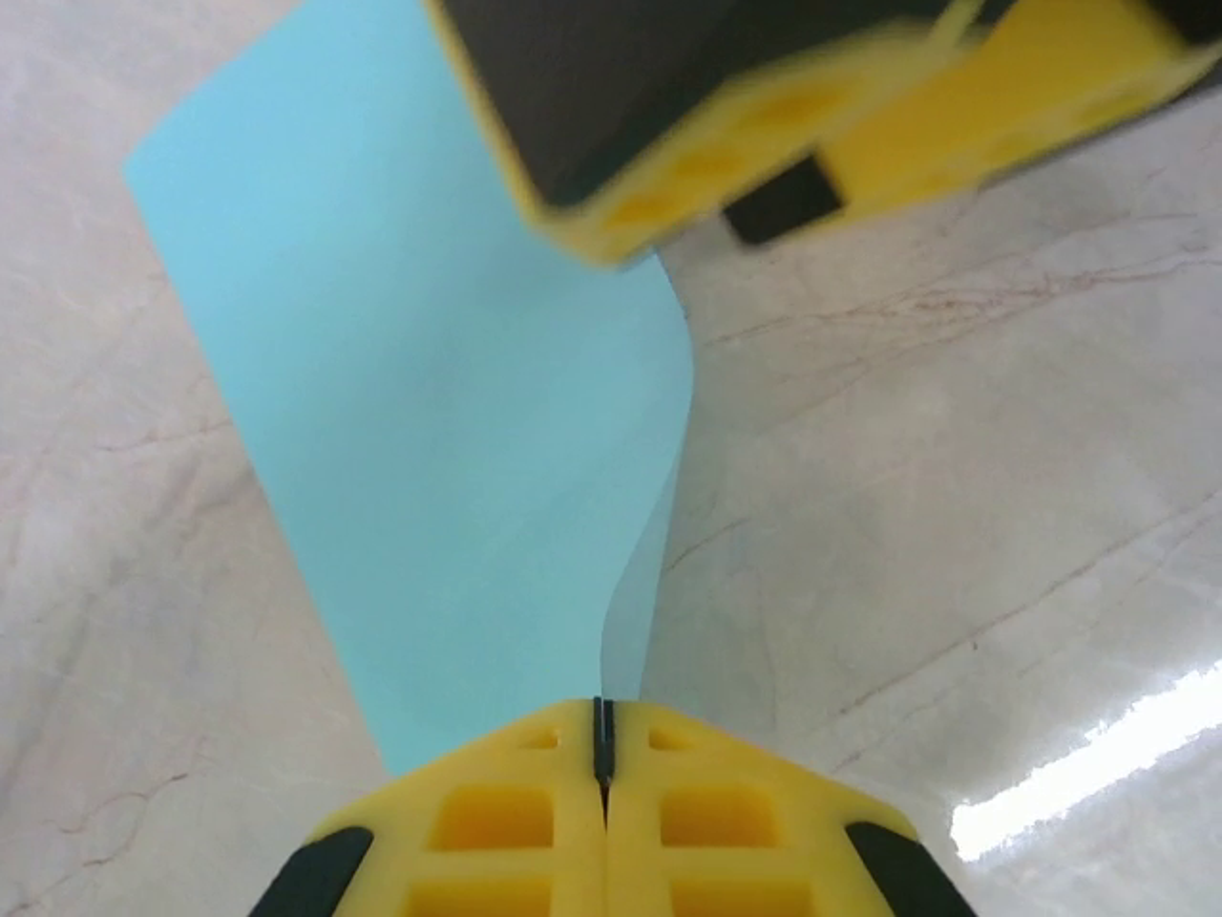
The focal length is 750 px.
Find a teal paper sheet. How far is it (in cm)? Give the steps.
Position in the image: (455, 400)
Opposite edges: (247, 447), (659, 264)
Span in the image = sqrt((659 - 247)^2 + (447 - 264)^2) = 451 px
Real span ≈ 9.9 cm
Distance from the camera = focal length * real span / span in the image = 750 * 9.9 / 451 = 16.5 cm
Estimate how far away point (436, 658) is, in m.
0.15
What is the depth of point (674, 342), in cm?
14.5
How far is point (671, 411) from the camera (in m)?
0.14
